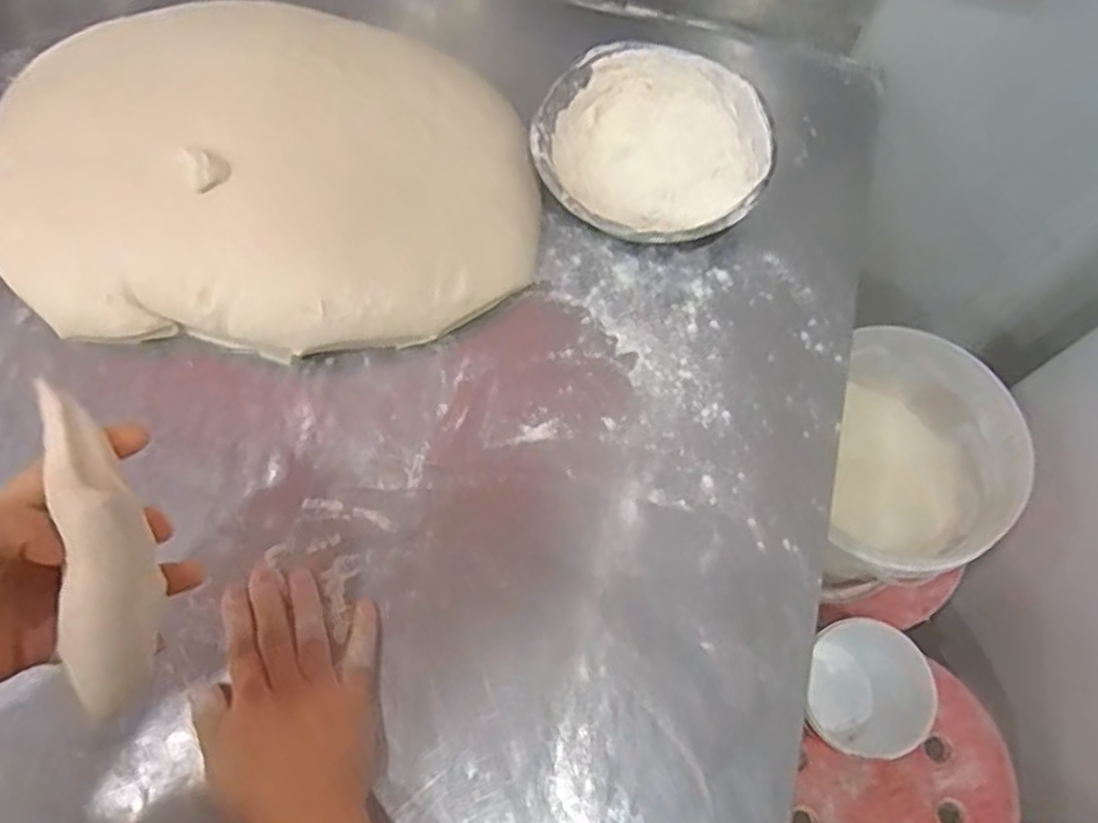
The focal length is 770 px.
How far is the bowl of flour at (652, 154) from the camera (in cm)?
60.2
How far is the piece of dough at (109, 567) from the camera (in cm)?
35.2
